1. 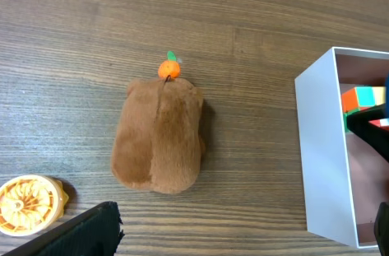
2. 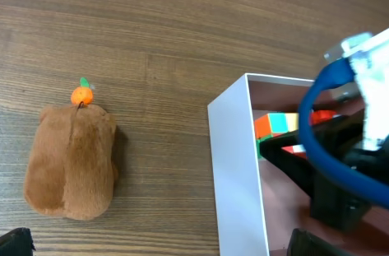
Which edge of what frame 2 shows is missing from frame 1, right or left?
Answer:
right
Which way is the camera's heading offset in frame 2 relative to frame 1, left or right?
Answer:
right
